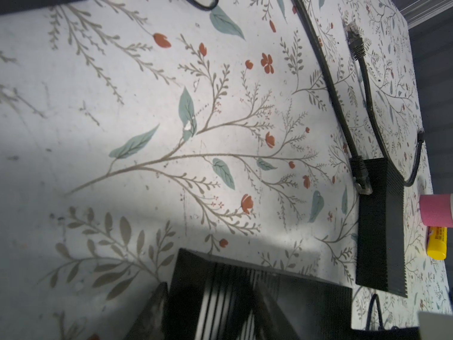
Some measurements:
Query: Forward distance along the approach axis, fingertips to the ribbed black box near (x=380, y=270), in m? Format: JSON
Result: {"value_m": 0.082}
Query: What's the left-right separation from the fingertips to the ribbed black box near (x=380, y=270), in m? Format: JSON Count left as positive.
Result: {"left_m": -0.177}
